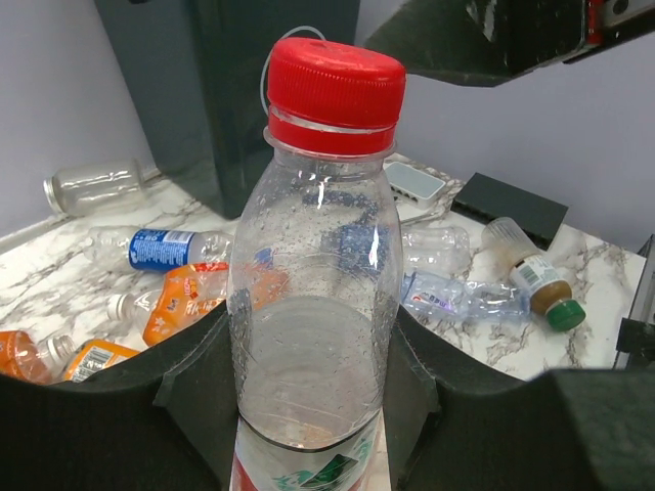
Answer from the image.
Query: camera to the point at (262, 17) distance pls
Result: 44.6 cm
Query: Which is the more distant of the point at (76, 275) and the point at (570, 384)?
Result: the point at (76, 275)
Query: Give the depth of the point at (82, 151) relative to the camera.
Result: 60.4 cm
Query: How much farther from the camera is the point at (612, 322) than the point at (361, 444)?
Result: 38.2 cm
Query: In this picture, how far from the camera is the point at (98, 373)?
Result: 7.7 cm
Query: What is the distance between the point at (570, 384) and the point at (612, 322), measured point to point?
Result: 58.7 cm
